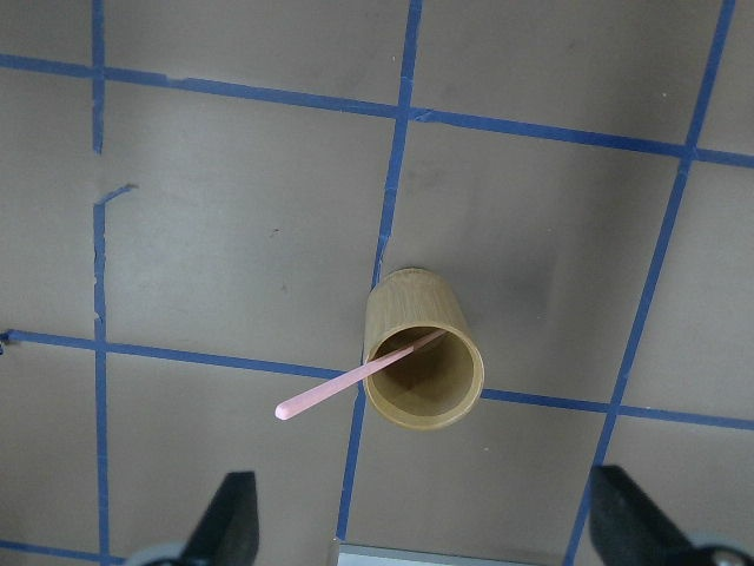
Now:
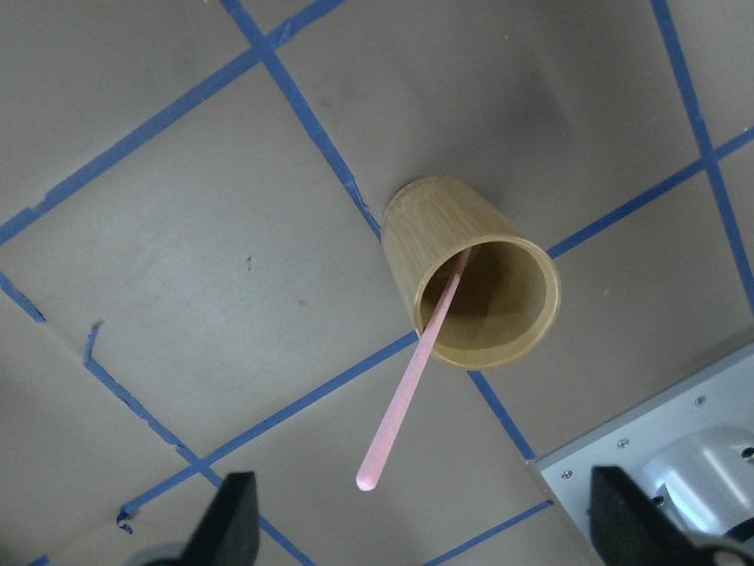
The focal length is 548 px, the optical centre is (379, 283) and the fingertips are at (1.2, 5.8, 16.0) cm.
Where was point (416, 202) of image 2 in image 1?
[420, 282]
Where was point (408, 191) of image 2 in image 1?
[417, 272]
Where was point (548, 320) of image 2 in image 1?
[452, 417]
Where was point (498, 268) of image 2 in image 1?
[437, 367]
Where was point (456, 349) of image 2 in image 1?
[378, 392]
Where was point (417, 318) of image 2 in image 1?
[373, 350]
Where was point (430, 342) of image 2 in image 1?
[371, 370]
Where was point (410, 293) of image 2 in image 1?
[382, 330]
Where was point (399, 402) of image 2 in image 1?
[324, 390]
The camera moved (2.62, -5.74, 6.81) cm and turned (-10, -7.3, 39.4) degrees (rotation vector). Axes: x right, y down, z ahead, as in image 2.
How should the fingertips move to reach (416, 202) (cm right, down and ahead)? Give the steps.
Match in image 1: (420, 282)
Lens distortion: small
Without the rotation = (420, 282) rotated by (10, 7.3, -39.4) degrees = (445, 141)
Shift in y = 141 − 202 = -61 px
Pixels from centre = 141 − 283 = -142 px
Depth = (focal length × move down − pixels from centre × move ahead) ÷ shift = (548 × (-5.74) − (-142) × 6.81) ÷ (-61) = (-3145.52 − (-967.02)) ÷ (-61) = -2178.5 ÷ (-61) = 35.7 cm
Right of the camera = (x − centre x) × depth ÷ focal length = (416 − 379) × 35.7 ÷ 548 = 2.4 cm
Down from the camera = (y − centre y) × depth ÷ focal length = (202 − 283) × 35.7 ÷ 548 = -5.3 cm
Offset = (right, down, depth) − fingertips = (2.4, -5.3, 35.7) − (1.2, 5.8, 16.0) = (1.2, -11.1, 19.7) cm
Between the fingers? no
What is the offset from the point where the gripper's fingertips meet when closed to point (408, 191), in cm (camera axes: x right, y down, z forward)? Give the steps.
Match in image 1: (417, 272)
Lens distortion: small
Without the rotation = (417, 272) rotated by (10, 7.3, -39.4) degrees = (436, 135)
Shift in y = 135 − 191 = -56 px
Pixels from centre = 135 − 283 = -148 px
Depth = (focal length × move down − pixels from centre × move ahead) ÷ shift = (548 × (-5.74) − (-148) × 6.81) ÷ (-56) = (-3145.52 − (-1007.88)) ÷ (-56) = -2137.64 ÷ (-56) = 38.2 cm
Right of the camera = (x − centre x) × depth ÷ focal length = (408 − 379) × 38.2 ÷ 548 = 2.0 cm
Down from the camera = (y − centre y) × depth ÷ focal length = (191 − 283) × 38.2 ÷ 548 = -6.4 cm
Offset = (right, down, depth) − fingertips = (2.0, -6.4, 38.2) − (1.2, 5.8, 16.0) = (0.8, -12.2, 22.2) cm
Between the fingers? no
